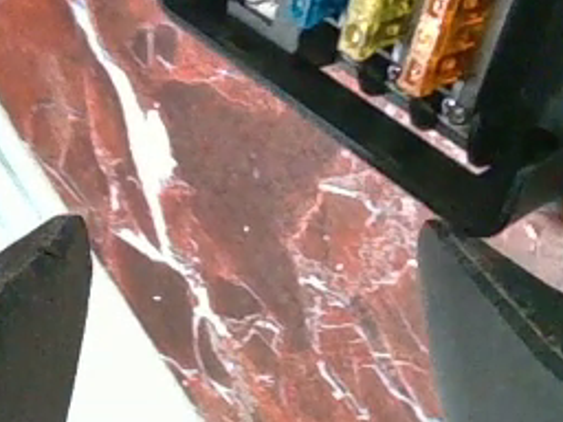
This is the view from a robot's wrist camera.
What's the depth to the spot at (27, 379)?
Approximately 0.109 m

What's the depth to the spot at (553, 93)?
Approximately 0.133 m

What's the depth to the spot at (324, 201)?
Approximately 0.200 m

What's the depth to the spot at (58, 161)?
Approximately 0.292 m

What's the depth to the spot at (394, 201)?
Approximately 0.184 m

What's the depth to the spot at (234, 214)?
Approximately 0.227 m

